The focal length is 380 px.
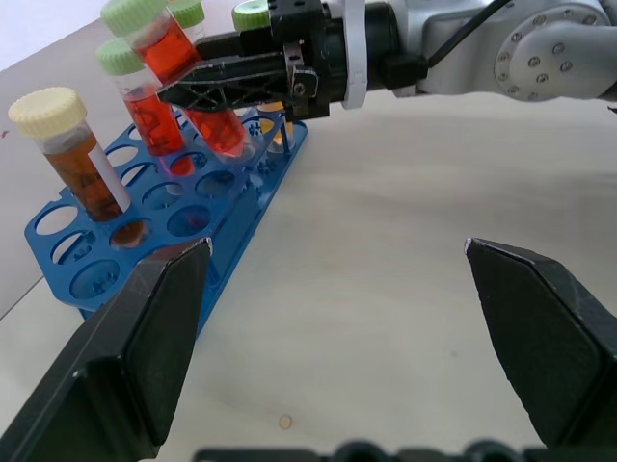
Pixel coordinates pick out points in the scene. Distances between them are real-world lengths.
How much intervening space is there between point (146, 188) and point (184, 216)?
0.040 m

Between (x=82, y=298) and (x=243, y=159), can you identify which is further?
(x=243, y=159)

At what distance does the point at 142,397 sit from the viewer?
0.207 feet

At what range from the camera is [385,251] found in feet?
0.873

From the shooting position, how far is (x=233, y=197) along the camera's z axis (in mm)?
248

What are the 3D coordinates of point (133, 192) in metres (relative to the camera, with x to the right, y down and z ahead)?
(-0.119, -0.027, 0.258)

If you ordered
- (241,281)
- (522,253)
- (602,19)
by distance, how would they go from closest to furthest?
1. (522,253)
2. (602,19)
3. (241,281)

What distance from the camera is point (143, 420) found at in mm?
66

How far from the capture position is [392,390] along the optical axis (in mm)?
202

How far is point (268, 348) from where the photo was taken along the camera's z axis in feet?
0.746

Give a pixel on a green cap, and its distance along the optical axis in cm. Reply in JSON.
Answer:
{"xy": [120, 58], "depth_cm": 23.3}

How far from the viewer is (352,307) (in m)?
0.240

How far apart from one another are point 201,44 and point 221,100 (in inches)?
1.68

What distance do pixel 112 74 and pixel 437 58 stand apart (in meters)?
0.200

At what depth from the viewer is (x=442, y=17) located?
0.203m

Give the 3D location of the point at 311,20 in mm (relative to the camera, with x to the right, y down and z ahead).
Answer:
(2, -109, 194)

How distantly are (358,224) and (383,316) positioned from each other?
80 millimetres

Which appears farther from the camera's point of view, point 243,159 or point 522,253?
point 243,159
